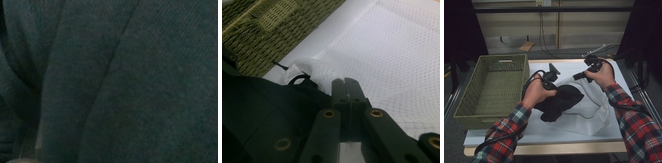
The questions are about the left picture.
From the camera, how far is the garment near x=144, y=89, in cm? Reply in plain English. About 6.5 centimeters.
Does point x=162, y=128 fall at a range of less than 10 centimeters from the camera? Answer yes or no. Yes.
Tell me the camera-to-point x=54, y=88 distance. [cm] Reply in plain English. It's roughly 7.1 centimeters from the lens.
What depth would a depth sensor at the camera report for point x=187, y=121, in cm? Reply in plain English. Maybe 6.3 centimeters.
